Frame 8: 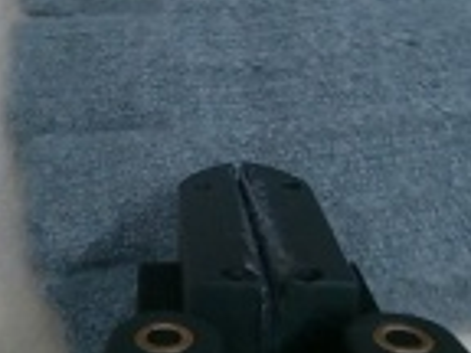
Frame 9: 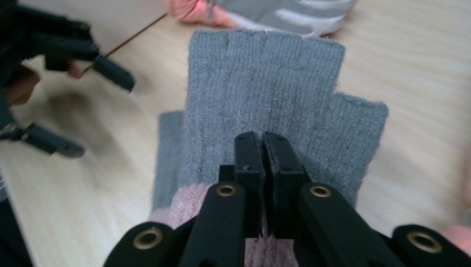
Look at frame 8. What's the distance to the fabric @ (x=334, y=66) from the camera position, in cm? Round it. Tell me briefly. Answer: Estimated at 11cm.
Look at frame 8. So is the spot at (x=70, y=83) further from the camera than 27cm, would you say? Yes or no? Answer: no
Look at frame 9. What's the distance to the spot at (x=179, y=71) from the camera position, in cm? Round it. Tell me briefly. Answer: Close to 27cm.
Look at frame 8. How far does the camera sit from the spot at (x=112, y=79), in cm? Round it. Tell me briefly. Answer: It's about 11cm away.
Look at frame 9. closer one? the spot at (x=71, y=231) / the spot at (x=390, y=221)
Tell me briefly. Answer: Closer: the spot at (x=390, y=221)
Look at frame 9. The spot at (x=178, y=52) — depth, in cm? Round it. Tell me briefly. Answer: 29cm or so.
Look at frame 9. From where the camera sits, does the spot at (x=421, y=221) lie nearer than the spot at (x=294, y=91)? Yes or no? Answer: no
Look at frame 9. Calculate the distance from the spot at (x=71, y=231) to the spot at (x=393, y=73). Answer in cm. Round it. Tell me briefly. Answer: I get 31cm.
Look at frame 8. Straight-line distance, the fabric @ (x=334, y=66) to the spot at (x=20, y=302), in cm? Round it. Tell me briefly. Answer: Around 6cm.
